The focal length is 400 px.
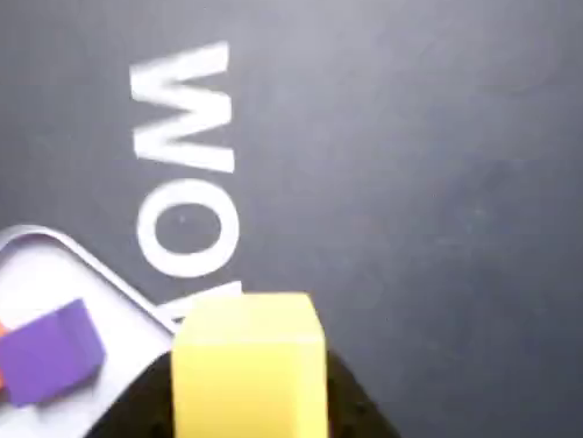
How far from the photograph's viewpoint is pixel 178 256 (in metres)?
0.172

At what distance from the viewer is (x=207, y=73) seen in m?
0.175

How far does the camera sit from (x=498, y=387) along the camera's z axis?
20.3 centimetres

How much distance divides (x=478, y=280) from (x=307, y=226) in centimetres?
8.5

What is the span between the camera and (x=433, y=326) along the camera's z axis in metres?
0.196

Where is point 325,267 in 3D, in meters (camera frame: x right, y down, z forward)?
(0.015, 0.022, 0.185)

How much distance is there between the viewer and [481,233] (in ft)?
0.650

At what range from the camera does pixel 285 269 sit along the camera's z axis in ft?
0.595

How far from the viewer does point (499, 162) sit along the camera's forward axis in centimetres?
20.0

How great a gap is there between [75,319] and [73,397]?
0.117 ft

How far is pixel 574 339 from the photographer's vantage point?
20.9cm

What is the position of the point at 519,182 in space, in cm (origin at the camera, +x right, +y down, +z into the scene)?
(10.8, -1.8, 20.2)

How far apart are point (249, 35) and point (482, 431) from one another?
213 millimetres

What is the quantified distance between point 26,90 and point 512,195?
22.4cm

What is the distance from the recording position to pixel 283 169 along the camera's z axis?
181mm

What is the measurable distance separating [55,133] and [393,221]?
0.154 m

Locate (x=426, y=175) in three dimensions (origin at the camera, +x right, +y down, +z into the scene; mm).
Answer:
(62, -20, 192)

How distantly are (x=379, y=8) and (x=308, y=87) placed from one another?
5.1 cm
